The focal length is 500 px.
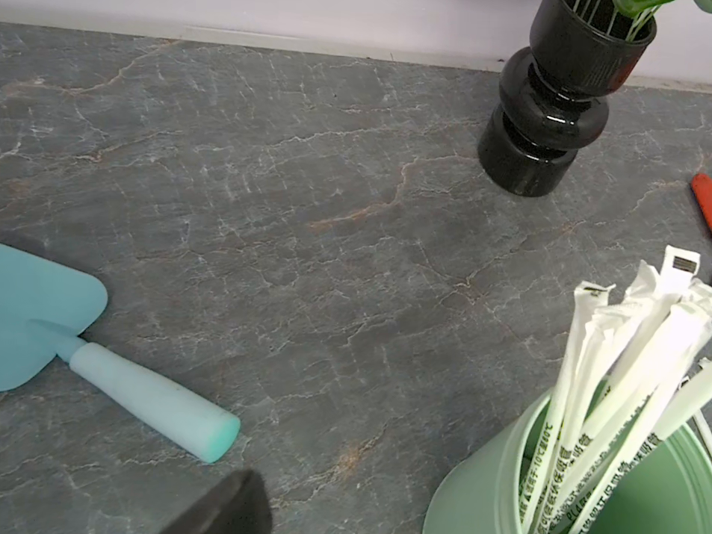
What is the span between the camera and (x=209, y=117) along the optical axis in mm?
467

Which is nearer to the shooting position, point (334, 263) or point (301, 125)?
point (334, 263)

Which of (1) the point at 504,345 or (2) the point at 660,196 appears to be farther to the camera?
(2) the point at 660,196

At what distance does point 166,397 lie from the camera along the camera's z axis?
33.4 cm

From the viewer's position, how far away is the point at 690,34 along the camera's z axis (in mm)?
552

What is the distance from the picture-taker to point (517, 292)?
1.380ft

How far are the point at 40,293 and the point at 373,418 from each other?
0.711 ft

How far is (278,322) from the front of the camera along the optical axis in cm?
39.0

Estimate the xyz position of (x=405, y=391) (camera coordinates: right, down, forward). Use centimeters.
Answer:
(3.9, 8.2, 37.4)

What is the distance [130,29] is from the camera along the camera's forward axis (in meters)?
0.509

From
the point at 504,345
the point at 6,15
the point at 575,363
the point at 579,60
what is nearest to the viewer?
the point at 575,363

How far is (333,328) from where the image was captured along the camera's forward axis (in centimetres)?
39.1

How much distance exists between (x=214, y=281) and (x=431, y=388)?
0.556 feet

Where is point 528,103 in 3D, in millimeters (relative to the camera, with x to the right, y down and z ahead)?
(139, -125, 383)

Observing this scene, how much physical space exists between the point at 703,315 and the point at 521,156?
0.270 metres

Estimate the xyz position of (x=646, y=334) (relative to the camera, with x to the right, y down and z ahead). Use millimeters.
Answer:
(122, 28, 193)

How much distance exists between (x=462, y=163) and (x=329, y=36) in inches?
7.68

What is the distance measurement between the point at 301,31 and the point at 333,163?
0.165 m

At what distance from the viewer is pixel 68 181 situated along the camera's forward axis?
426 millimetres

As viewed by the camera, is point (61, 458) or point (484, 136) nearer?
point (61, 458)

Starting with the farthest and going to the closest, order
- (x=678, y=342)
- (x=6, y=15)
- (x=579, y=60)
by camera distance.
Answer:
(x=6, y=15), (x=579, y=60), (x=678, y=342)

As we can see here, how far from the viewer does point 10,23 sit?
0.499 m

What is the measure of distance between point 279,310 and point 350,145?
16.0 centimetres
